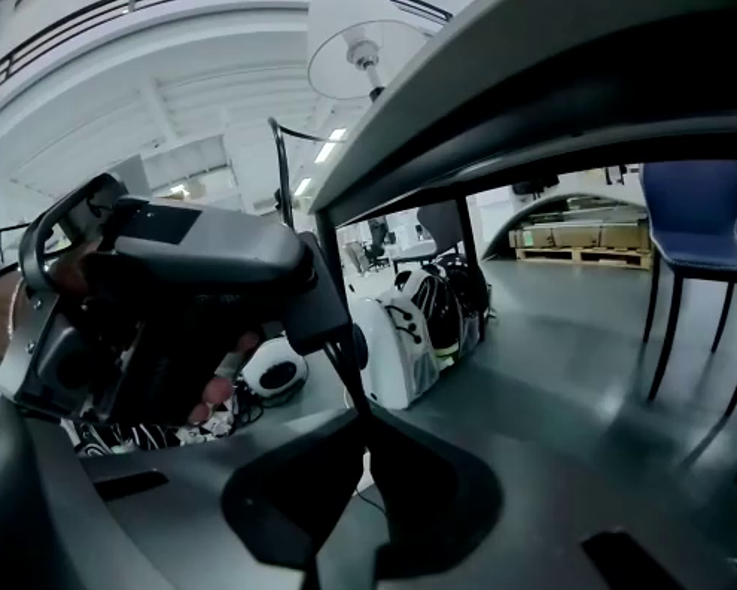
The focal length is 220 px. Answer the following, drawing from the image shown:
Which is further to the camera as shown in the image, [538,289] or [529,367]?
[538,289]

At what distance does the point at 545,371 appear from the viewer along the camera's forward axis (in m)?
0.689

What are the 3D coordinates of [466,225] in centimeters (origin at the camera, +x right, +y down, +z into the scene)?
(36.7, -26.0, 79.0)

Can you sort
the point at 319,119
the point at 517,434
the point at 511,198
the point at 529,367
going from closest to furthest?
the point at 517,434, the point at 529,367, the point at 511,198, the point at 319,119

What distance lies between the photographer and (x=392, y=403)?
2.450ft

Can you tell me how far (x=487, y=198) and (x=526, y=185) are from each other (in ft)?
1.746

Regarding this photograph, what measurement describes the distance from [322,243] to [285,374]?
2.343ft

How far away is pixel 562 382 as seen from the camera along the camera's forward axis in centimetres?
61.5

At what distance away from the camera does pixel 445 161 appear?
0.192 metres

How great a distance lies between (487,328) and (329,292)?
119.8 cm

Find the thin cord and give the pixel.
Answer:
(282, 172)

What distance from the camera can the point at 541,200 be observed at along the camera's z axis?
1.564 metres

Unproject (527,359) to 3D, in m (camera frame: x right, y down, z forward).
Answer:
(0.645, 0.259, 0.786)

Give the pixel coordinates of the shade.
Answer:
(365, 32)

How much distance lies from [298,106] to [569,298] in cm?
364.3

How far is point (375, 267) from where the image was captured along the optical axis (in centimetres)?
523.1

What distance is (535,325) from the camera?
0.965 meters

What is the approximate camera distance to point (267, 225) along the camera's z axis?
0.283 feet

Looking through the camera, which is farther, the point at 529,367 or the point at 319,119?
the point at 319,119

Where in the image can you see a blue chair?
(699, 231)
